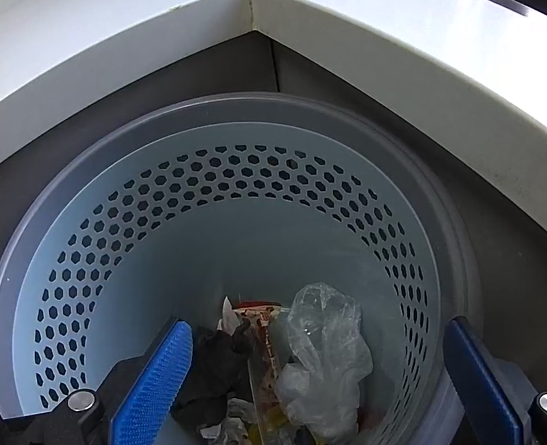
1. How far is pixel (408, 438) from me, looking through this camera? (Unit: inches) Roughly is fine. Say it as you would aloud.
four inches
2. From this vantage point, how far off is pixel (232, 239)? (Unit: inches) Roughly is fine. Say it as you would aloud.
thirteen inches
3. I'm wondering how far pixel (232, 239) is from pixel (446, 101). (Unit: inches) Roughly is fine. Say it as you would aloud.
nine inches
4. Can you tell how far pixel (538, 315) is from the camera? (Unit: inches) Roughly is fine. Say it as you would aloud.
six inches
